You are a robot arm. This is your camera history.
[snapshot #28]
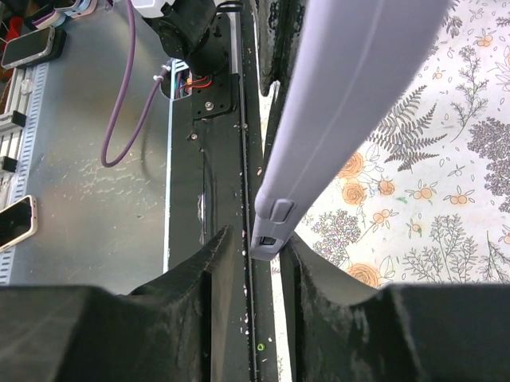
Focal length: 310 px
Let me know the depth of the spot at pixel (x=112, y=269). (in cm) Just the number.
48.5
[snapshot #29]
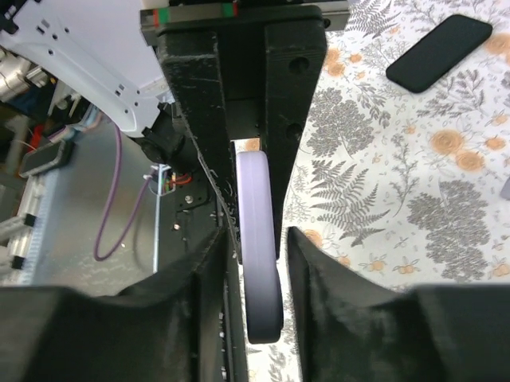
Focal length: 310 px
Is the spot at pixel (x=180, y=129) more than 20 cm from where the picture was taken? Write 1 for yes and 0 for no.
1
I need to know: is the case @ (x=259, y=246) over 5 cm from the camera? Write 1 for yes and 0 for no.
1
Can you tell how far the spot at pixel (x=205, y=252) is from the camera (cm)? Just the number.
10.8
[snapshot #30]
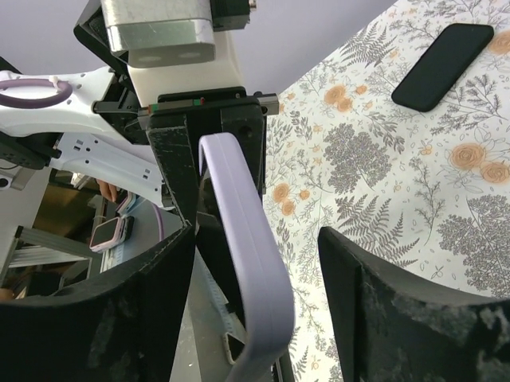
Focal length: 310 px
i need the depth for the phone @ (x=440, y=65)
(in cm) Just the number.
47.3
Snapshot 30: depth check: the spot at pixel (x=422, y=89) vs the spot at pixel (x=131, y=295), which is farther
spot at pixel (x=422, y=89)
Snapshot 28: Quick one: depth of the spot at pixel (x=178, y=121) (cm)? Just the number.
52.0
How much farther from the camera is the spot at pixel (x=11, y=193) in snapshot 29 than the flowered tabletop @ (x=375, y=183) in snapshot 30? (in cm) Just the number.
154.3
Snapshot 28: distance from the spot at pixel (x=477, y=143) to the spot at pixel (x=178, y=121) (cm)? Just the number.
42.5
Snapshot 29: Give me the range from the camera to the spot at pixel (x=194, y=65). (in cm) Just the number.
11.2
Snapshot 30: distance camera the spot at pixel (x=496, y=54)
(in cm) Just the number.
43.6
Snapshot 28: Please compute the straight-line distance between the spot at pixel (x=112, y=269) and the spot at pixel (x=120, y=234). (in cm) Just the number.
5.5
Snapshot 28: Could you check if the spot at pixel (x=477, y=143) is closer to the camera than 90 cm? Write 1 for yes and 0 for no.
1
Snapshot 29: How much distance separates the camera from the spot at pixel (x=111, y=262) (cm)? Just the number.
59.2
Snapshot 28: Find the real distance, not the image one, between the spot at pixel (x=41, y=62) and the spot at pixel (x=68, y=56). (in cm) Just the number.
8.2
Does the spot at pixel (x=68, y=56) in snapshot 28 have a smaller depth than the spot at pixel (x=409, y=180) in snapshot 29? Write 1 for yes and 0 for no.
0
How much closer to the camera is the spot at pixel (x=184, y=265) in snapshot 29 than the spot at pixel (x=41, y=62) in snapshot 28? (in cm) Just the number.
61.8
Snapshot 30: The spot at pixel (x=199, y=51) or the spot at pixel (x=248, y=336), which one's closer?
spot at pixel (x=248, y=336)
